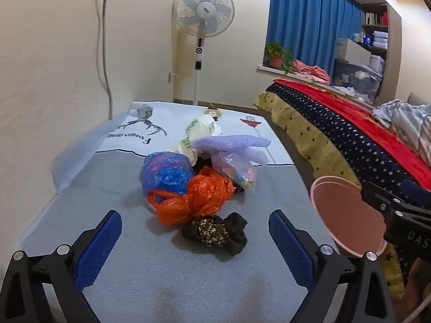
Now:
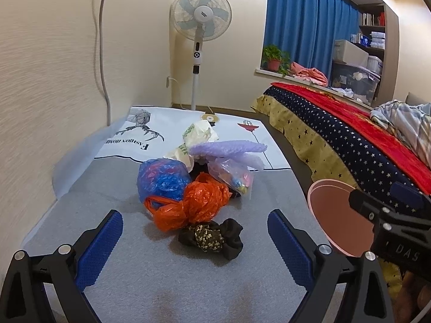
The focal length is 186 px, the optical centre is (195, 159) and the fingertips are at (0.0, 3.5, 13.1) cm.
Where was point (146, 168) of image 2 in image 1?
[150, 161]
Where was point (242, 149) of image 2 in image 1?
[247, 143]
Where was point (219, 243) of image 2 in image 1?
[223, 237]
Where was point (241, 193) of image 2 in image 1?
[245, 188]
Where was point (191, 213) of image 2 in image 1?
[195, 206]
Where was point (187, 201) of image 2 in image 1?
[191, 195]
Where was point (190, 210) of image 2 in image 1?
[194, 204]
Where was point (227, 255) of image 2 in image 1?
[231, 250]
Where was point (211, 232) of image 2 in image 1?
[215, 226]
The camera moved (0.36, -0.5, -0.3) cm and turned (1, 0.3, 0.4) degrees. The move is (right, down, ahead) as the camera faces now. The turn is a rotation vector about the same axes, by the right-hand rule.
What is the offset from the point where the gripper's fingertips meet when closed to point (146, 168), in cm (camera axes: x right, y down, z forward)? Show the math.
Match in image 1: (150, 161)
Lens distortion: small
Without the rotation = (150, 161) rotated by (-1, -0.3, -0.4) degrees = (149, 165)
Disparity in x = 149 - 146 = 3 px, too small to triangulate
Estimated depth ~ 26.6 cm
Right of the camera ~ -7.2 cm
Down from the camera ~ 1.3 cm
Offset = (right, down, depth) - fingertips = (-7.2, 1.3, 26.6) - (0.0, 3.5, 13.1) = (-7.2, -2.2, 13.5) cm
Between the fingers? no
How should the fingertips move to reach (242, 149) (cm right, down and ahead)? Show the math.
Match in image 1: (247, 143)
Lens distortion: small
Without the rotation = (247, 143) rotated by (-1, -0.3, -0.4) degrees = (246, 146)
Disparity in x = 246 - 242 = 4 px, too small to triangulate
Estimated depth ~ 31.8 cm
Right of the camera ~ 8.2 cm
Down from the camera ~ -1.7 cm
Offset = (right, down, depth) - fingertips = (8.2, -1.7, 31.8) - (0.0, 3.5, 13.1) = (8.2, -5.2, 18.7) cm
Between the fingers? no
